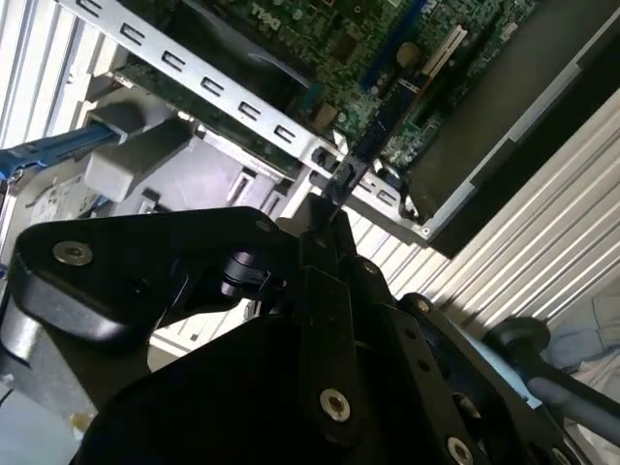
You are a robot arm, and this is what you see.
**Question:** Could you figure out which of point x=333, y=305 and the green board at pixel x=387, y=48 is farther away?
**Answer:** the green board at pixel x=387, y=48

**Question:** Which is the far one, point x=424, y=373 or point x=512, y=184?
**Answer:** point x=512, y=184

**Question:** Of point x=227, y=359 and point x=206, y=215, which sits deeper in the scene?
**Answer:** point x=206, y=215

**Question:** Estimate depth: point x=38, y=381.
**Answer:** 2.7in

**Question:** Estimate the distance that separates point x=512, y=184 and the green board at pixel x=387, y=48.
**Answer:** 7.0in

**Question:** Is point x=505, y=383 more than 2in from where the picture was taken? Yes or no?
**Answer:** yes

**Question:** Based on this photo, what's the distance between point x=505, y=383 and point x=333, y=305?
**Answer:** 1.9in

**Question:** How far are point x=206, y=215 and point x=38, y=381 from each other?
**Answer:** 2.1in

